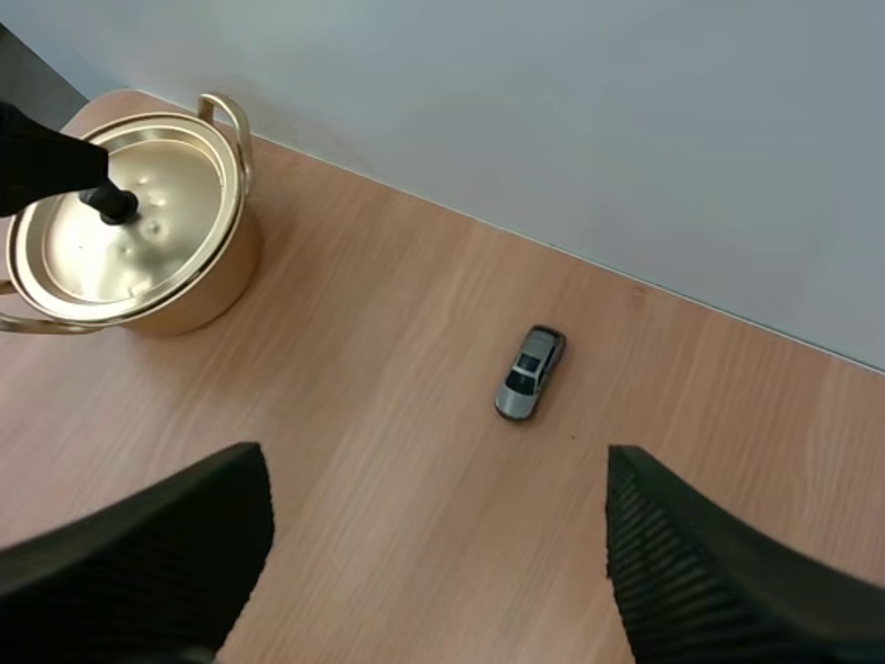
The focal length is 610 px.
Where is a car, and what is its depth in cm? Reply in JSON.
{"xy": [531, 372], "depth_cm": 39.1}
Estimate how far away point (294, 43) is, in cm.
37.3
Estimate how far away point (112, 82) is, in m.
0.604
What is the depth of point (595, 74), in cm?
27.5
